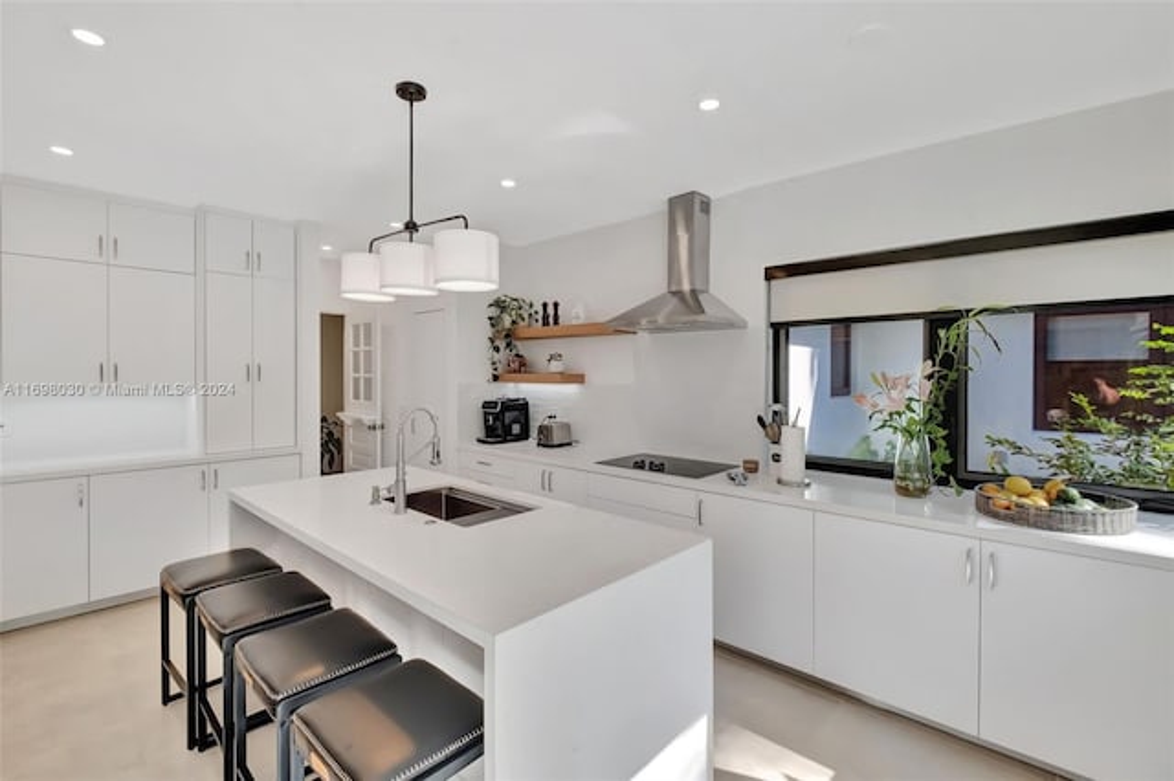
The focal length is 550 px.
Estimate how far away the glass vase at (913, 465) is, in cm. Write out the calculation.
Edges: (909, 436), (913, 497)
Real size ≈ 26.2 cm
Size in the image = √((913 - 909)² + (497 - 436)²) = 61 px
Distance = focal length · real size / size in the image = 550 · 26.2 / 61 = 236.2 cm
